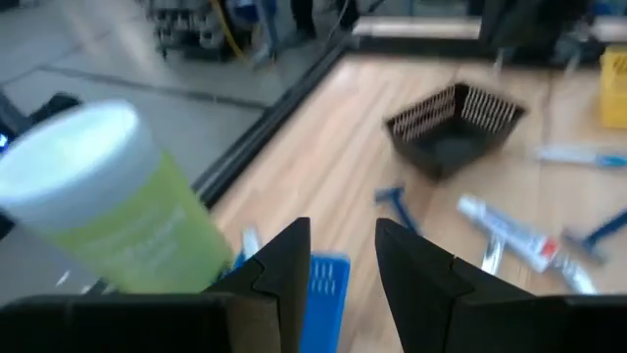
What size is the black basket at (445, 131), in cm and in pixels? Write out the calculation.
True size ≈ 15.8 cm
Edge pixels: (403, 156), (500, 97)
Size in pixels = √((500 - 403)² + (156 - 97)²) = 114 px
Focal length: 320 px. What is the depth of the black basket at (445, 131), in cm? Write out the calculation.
Distance = focal length × true size / size in pixels = 320 × 15.8 / 114 = 44.4 cm
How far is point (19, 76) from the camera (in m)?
3.74
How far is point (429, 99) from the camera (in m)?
0.45
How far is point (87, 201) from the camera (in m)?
0.20
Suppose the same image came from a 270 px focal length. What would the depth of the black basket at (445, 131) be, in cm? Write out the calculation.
Distance = focal length × true size / size in pixels = 270 × 15.8 / 114 = 37.4 cm
